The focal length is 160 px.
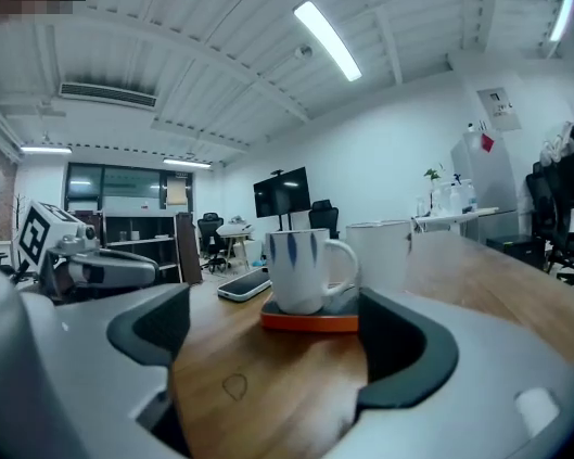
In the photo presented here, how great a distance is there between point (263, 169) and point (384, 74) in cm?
301.8

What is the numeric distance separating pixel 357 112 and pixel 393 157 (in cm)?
99.8

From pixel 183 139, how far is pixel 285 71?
2.679 meters

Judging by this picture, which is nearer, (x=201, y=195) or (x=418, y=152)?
(x=418, y=152)

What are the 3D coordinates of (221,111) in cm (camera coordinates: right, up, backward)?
(-115.0, 210.8, -233.5)

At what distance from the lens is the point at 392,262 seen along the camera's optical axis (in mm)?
159

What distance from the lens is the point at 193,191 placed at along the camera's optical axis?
13.393ft

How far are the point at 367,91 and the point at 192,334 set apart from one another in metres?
3.405

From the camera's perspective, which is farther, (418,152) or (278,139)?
(278,139)

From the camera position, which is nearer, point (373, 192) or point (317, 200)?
point (373, 192)

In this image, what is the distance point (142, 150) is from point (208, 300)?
4.781m

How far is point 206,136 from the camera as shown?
115.20 inches

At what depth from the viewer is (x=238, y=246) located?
329.9cm

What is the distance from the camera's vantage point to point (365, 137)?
87.94 inches

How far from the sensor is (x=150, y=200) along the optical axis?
343.2 cm

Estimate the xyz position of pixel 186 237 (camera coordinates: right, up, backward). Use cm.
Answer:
(-115.9, -11.0, -169.3)

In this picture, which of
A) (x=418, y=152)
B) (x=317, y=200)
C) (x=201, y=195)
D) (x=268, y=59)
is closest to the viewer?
(x=268, y=59)

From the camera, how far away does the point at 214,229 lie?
293.7 cm

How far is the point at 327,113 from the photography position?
254.9cm

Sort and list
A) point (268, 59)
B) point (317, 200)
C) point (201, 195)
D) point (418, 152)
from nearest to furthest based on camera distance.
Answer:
point (268, 59)
point (418, 152)
point (317, 200)
point (201, 195)

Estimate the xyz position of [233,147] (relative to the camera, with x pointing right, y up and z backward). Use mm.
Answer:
(-1274, 1983, -3502)

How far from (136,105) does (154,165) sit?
252.1 cm

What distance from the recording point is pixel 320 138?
8.840 ft
